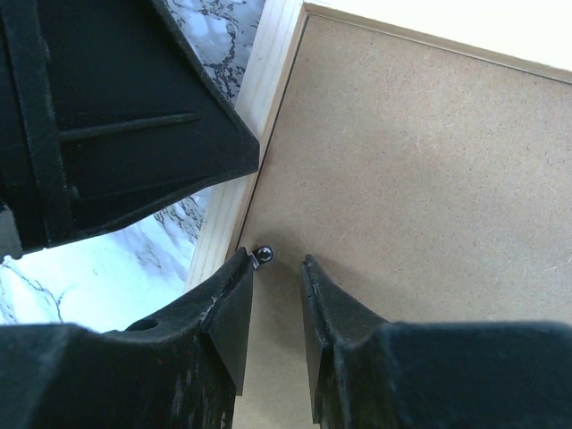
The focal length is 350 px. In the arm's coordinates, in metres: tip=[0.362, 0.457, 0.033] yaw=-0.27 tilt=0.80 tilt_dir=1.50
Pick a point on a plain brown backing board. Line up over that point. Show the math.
Plain brown backing board: pixel (416, 169)
Where the gripper would land: (278, 260)
Offset right in the picture ~ 0.057 m
Offset up in the picture ~ 0.039 m
Picture right, in the arm's axes = (cos(yaw), sin(yaw)) = (cos(-0.27), sin(-0.27)) = (0.964, -0.267)
Picture up, in the arm's axes = (-sin(yaw), cos(yaw)) = (0.267, 0.964)
Move = offset right * picture right + offset up * picture up = 0.057 * (0.964, -0.267) + 0.039 * (0.267, 0.964) = (0.065, 0.022) m
Goal = tip + move = (0.362, 0.457) + (0.065, 0.022) = (0.427, 0.479) m
Distance to move = sqrt(0.065**2 + 0.022**2) = 0.069 m
Lined up before the move (within 0.02 m)? 0.069 >= 0.02, so no
